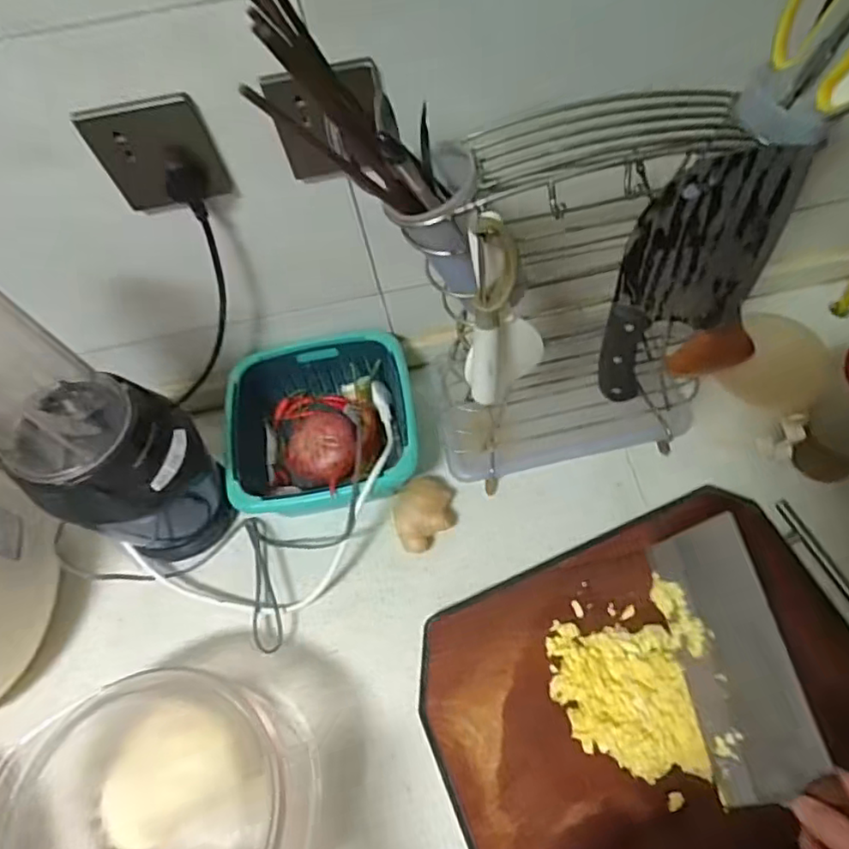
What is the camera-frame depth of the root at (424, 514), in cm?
64.6
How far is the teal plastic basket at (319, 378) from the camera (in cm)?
67.7
